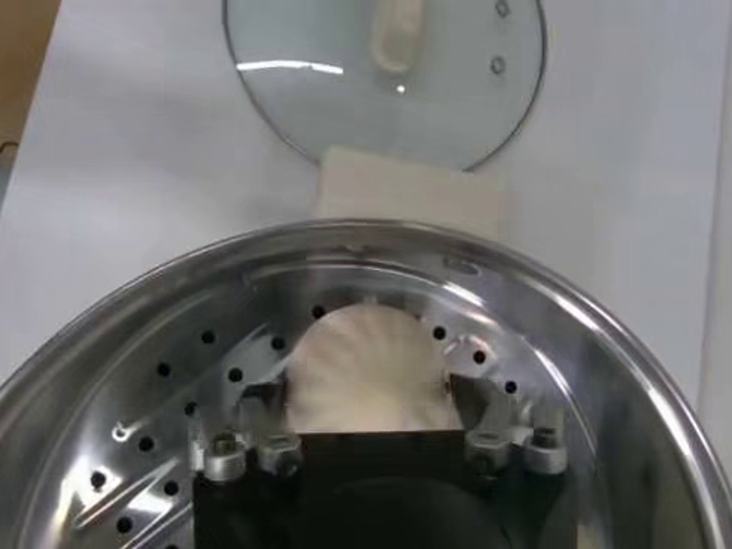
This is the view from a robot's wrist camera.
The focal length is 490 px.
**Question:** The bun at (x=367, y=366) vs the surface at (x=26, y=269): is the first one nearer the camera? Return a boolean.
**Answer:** True

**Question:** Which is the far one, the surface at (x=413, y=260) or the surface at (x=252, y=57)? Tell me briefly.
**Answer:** It would be the surface at (x=252, y=57).

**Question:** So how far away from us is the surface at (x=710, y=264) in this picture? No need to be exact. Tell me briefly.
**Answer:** It's about 453 mm away.

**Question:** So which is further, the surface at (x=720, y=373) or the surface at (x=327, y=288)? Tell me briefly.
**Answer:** The surface at (x=720, y=373), it's more distant.

